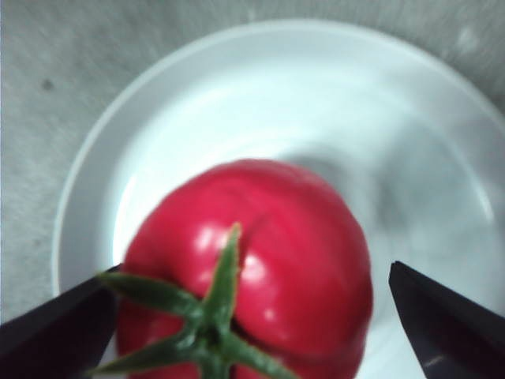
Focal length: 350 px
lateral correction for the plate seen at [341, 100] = right
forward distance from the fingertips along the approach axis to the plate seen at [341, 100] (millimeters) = 43
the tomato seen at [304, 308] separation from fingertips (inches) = 1.7
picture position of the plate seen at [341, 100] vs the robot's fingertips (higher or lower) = higher
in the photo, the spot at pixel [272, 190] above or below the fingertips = above
